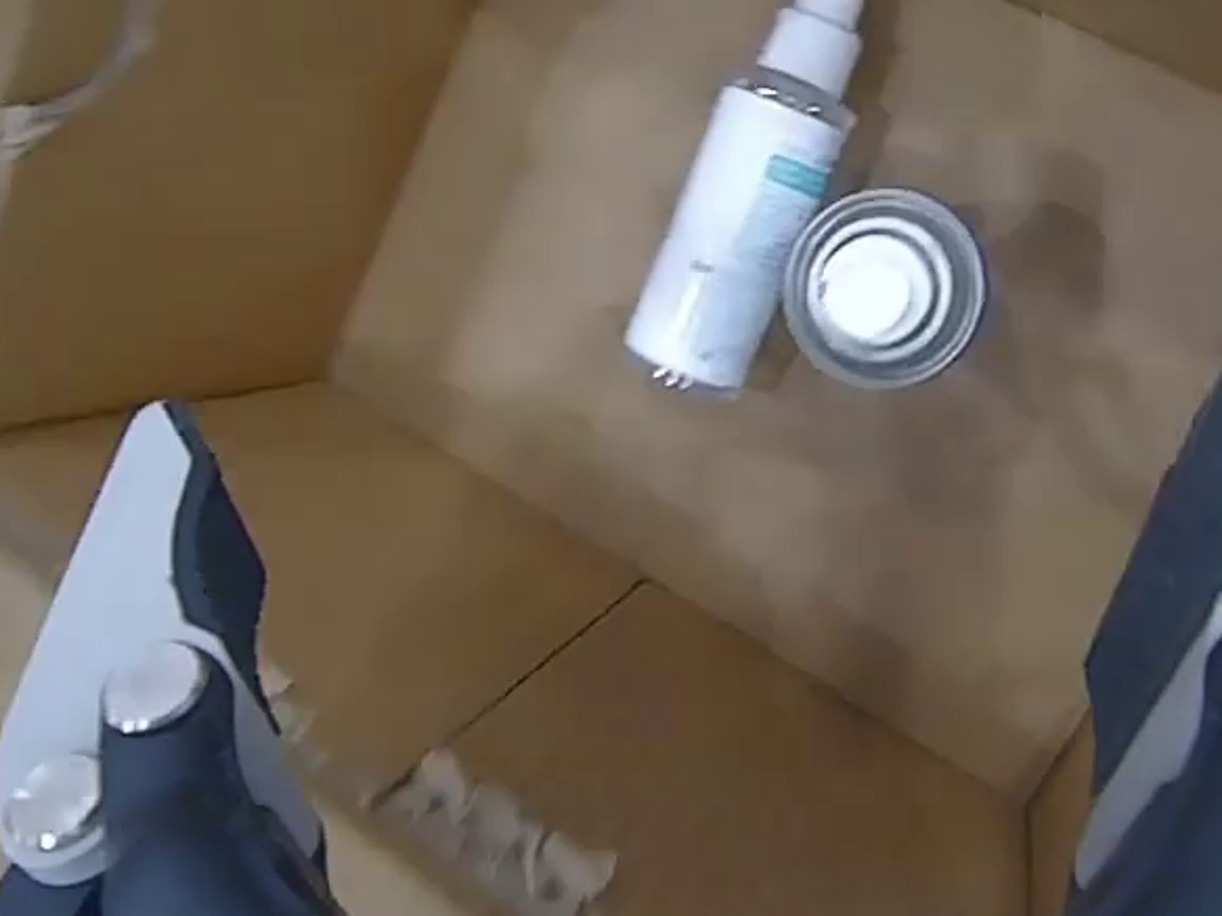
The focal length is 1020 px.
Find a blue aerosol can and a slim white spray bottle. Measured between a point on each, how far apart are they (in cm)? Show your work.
Blue aerosol can: at (885, 281), depth ≈ 28.0 cm
Slim white spray bottle: at (755, 179), depth ≈ 29.2 cm
Difference in the image plane ≈ 4.7 cm
Depth difference = 29.2 - 28.0 = 1.2 cm
Distance = √(difference in the image plane² + depth difference²) = √(4.7² + 1.2²) = 4.9 cm
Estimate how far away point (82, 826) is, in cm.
7.7
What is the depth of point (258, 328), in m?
0.324
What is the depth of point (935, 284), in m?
0.276
